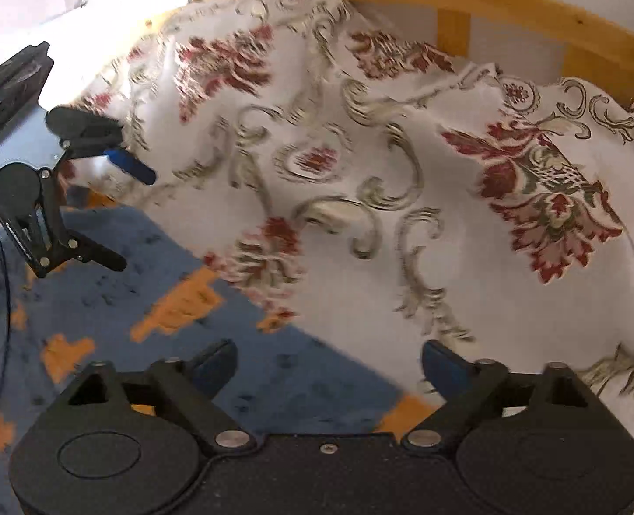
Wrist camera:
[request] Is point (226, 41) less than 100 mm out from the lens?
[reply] no
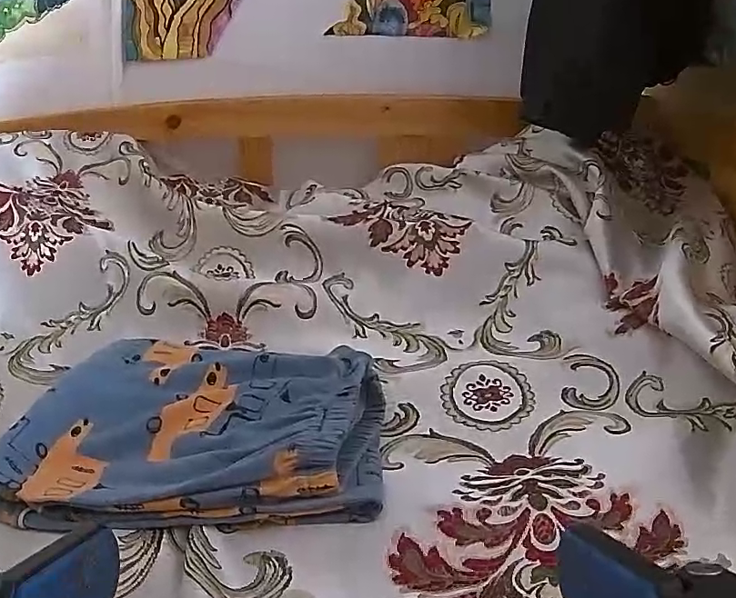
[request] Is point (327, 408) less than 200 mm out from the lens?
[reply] no
